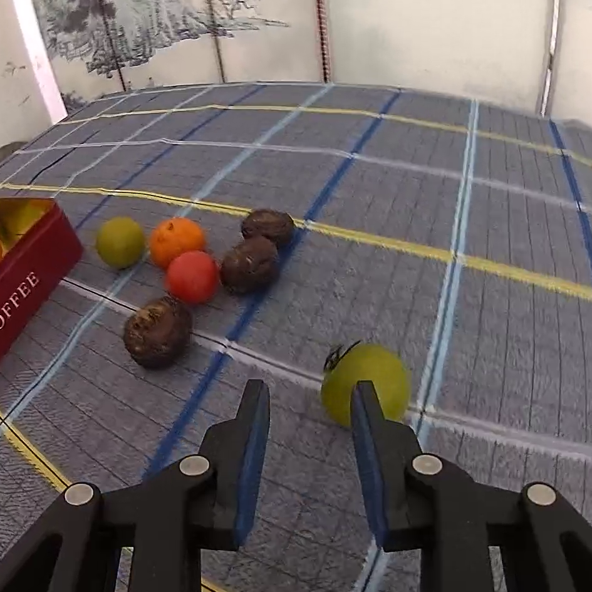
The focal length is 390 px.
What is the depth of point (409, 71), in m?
0.711
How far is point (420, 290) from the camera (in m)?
0.213
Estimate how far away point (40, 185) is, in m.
0.392
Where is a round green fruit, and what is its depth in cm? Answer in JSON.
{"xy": [387, 374], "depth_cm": 13.9}
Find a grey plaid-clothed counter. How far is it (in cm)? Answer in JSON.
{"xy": [530, 339], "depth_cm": 18.2}
